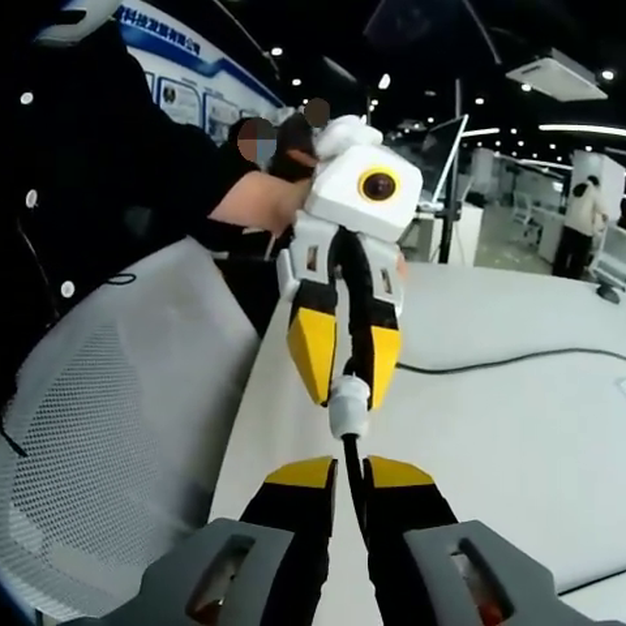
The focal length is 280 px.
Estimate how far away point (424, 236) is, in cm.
201.7
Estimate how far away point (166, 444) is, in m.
0.212
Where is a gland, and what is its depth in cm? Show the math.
Pixel: (348, 406)
Opposite edges: (327, 406), (367, 406)
Span in pixels = 367 - 327 = 40 px
Actual span ≈ 1.9 cm
Distance from the camera = focal length * actual span / span in pixels = 280 * 1.9 / 40 = 13.3 cm
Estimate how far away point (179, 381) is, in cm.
26.0
